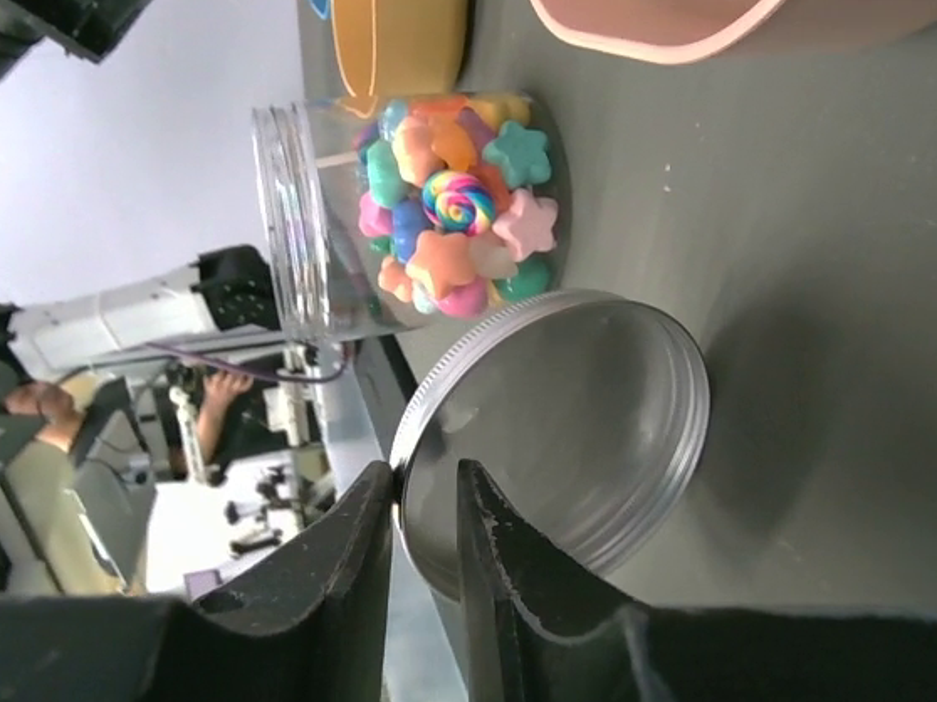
[INFO] the metal lid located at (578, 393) left/right of gripper: Right.
[INFO] side shift to align with the pink tray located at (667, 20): Right 1.8in.
[INFO] fingers to the pink tray forward along the approach axis: 2.1in.
[INFO] the metal lid offset from fingertips along pointing direction: 0.7in.
